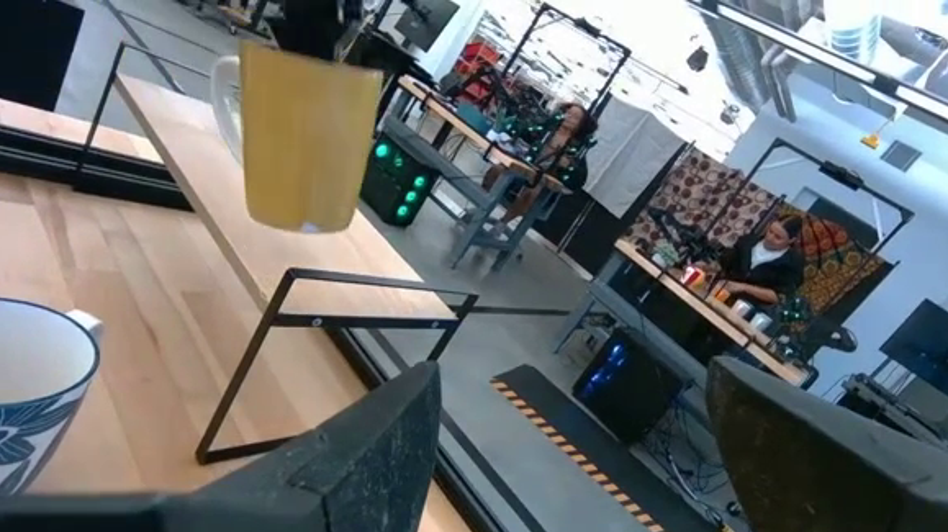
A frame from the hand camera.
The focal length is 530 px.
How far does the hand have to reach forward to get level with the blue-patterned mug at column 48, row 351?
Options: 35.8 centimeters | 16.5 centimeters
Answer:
16.5 centimeters
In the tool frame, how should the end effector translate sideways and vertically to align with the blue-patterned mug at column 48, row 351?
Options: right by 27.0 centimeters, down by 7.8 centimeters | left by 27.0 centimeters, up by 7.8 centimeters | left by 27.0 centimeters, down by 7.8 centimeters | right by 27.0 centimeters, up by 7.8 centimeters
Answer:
left by 27.0 centimeters, down by 7.8 centimeters
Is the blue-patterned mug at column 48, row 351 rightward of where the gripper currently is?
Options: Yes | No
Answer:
No
